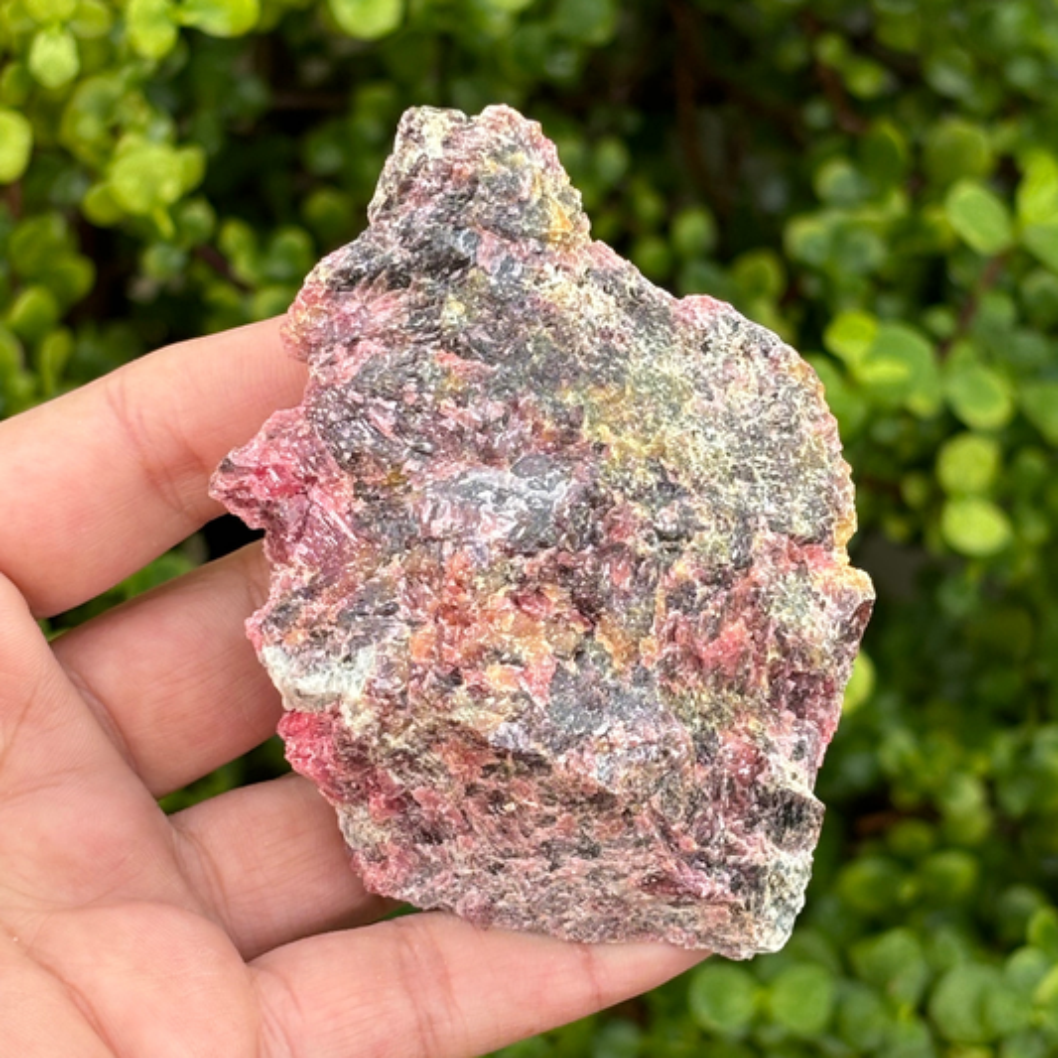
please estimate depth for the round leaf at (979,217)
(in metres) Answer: 0.300 metres
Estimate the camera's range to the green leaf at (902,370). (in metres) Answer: 0.299 metres
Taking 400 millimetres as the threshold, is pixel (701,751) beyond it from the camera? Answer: nope
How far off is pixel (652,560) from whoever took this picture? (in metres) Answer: 0.264 metres
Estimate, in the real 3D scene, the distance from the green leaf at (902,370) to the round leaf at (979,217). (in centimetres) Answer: 2.5 centimetres
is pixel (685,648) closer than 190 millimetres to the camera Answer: nope
